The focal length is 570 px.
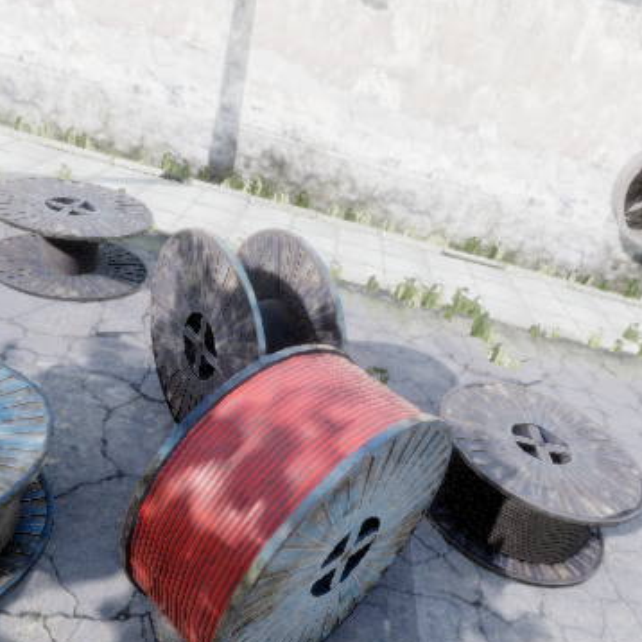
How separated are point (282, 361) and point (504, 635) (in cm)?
310

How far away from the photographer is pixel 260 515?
273 cm

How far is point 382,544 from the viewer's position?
3905 millimetres

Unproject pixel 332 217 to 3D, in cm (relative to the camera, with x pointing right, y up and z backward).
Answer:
(27, 223, -1308)

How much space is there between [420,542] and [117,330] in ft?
14.2

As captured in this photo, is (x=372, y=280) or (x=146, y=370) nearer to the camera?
(x=146, y=370)

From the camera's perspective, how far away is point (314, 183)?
44.2 ft

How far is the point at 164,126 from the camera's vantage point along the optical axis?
43.2ft

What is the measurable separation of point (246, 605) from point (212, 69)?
39.5 feet

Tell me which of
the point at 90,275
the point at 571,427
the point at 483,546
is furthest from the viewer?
the point at 90,275

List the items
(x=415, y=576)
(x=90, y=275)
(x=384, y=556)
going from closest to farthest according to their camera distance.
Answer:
(x=384, y=556) < (x=415, y=576) < (x=90, y=275)

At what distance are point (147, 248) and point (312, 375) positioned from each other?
6.87m

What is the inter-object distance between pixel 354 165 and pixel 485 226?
3363mm

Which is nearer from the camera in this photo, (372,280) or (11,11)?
(372,280)

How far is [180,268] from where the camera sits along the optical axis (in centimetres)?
535

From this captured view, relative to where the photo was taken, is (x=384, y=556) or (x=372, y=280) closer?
(x=384, y=556)

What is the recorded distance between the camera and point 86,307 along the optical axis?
7404 millimetres

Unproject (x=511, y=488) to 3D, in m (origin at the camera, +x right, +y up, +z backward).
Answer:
(1.64, -1.45, -4.76)

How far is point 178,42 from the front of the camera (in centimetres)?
1244

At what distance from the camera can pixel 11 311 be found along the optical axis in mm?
6911

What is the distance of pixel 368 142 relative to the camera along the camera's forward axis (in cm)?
1303

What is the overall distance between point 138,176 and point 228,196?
1.90 metres

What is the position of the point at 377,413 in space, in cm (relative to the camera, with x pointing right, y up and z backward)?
(32, -53, -316)
